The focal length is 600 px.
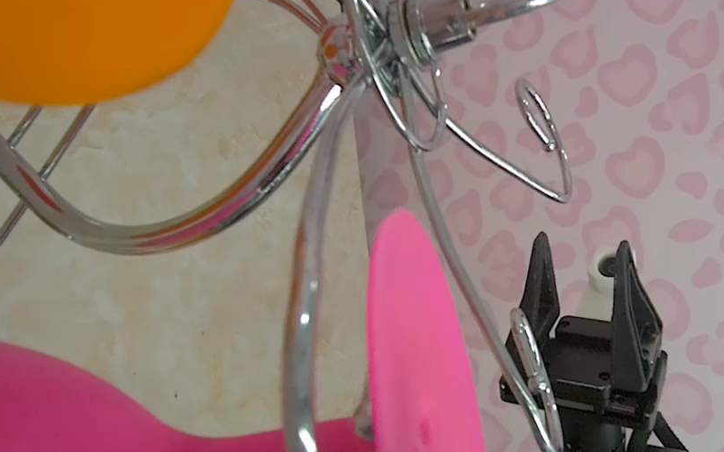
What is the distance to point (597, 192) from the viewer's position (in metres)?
0.714

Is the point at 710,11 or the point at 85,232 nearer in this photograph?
the point at 85,232

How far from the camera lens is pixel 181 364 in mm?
511

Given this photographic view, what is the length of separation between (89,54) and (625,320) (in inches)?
12.08

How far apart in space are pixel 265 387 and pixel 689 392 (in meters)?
0.478

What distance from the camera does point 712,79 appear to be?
0.655m

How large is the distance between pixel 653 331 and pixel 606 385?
0.050 meters

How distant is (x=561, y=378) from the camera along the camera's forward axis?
0.346 m

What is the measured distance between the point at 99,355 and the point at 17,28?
0.422 m

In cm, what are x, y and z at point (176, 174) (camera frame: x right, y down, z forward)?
(-14.4, -3.7, 55.3)

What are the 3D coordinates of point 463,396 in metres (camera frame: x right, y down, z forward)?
(0.024, 0.037, 0.135)

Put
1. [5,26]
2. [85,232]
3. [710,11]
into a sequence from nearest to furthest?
[5,26] < [85,232] < [710,11]

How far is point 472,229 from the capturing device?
31.28 inches

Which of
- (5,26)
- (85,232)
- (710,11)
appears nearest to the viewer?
(5,26)

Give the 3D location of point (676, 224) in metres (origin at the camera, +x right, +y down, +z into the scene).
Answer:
(0.380, -0.003, 0.660)

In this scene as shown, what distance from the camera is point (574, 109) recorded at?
739 millimetres

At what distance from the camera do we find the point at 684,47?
67.5cm

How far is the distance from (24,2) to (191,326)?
0.479 meters

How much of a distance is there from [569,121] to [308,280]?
72.5 cm

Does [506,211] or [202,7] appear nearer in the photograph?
[202,7]

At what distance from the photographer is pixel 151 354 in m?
0.493

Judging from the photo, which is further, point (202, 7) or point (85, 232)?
point (85, 232)

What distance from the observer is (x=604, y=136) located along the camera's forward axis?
2.350ft
